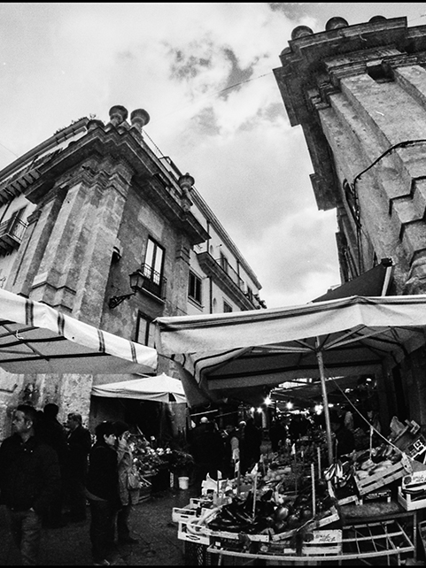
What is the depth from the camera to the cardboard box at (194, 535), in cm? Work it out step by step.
Opposite edges: (177, 530), (209, 536)
Physical span across the line of sight ≈ 33.3 cm
Apparent span = √((209 - 177)² + (536 - 530)²) = 33 px
Focal length ≈ 360 px
Distance from the camera = focal length · physical span / apparent span = 360 · 33.3 / 33 = 363.3 cm
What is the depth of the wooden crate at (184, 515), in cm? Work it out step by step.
Opposite edges: (171, 515), (198, 513)
Physical span across the line of sight ≈ 30.6 cm
Apparent span = √((198 - 171)² + (515 - 513)²) = 27 px
Distance from the camera = focal length · physical span / apparent span = 360 · 30.6 / 27 = 408.0 cm
